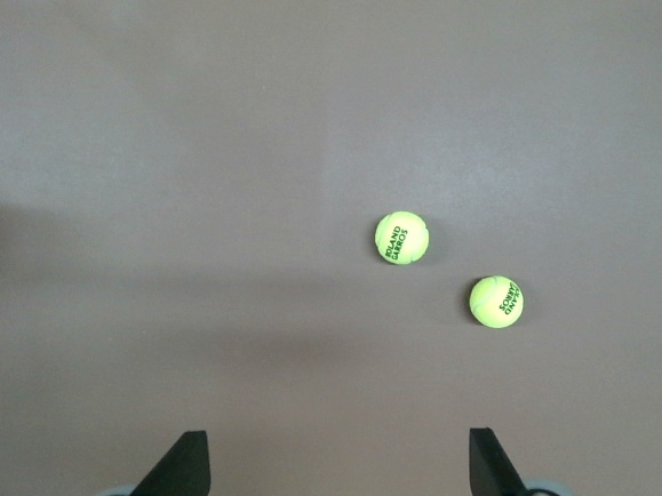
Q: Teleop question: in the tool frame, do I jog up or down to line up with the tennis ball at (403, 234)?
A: Up.
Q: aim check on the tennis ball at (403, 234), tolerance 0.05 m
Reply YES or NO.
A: NO.
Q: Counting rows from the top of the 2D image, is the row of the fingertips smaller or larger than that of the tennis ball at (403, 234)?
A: Larger.
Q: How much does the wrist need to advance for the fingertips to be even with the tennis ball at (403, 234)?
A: Roughly 0.388 m.
